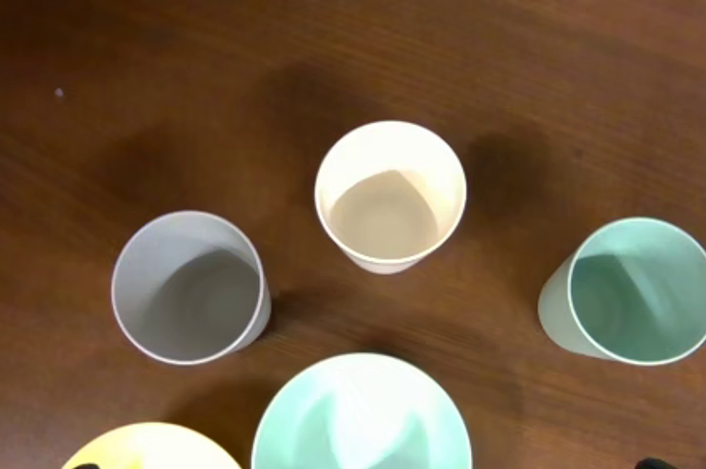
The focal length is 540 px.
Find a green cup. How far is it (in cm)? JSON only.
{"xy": [360, 456], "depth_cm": 33.9}
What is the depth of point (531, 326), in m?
0.354
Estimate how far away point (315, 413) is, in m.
0.340
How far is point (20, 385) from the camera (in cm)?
34.8
